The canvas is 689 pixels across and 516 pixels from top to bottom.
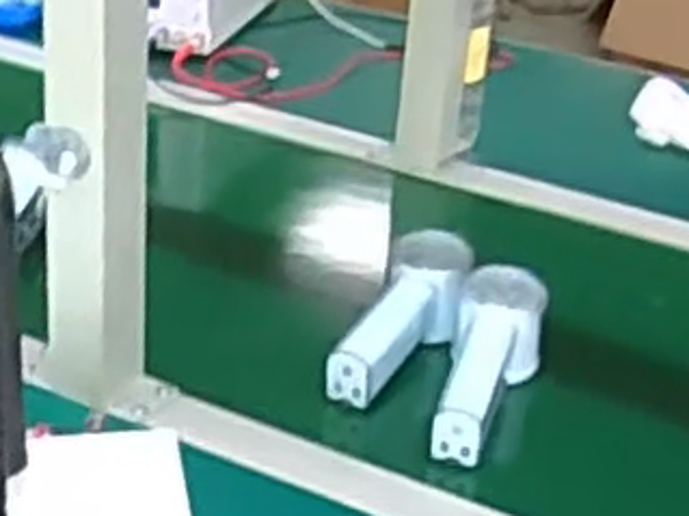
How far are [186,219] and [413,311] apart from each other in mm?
614

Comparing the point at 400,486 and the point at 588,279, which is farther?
the point at 588,279

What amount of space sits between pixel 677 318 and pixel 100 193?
0.668 meters

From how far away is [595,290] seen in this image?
129.0 centimetres

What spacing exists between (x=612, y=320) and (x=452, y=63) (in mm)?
300

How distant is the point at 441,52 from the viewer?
1.158 meters

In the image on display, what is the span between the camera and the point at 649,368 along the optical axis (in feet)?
4.163

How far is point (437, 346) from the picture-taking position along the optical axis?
0.912 metres

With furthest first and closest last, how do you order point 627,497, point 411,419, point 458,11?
point 627,497, point 458,11, point 411,419

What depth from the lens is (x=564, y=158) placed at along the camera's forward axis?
1.395m

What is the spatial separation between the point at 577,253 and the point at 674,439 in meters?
0.193

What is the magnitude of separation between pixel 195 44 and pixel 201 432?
2.288 feet

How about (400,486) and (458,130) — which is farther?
(458,130)

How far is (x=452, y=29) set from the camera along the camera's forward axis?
1.152 metres

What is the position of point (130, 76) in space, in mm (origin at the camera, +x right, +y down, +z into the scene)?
(-116, -98, 740)

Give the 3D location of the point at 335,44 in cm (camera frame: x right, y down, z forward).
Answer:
(-1.0, -24.3, 154.6)

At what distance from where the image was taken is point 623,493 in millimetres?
1285

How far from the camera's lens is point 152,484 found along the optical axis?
580mm

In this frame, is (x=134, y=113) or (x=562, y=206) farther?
(x=562, y=206)

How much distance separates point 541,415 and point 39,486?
2.623ft

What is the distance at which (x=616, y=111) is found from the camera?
1362 millimetres

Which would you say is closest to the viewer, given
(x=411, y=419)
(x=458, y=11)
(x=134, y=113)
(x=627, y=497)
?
(x=134, y=113)

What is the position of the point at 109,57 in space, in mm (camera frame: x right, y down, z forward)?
(-125, -107, 724)
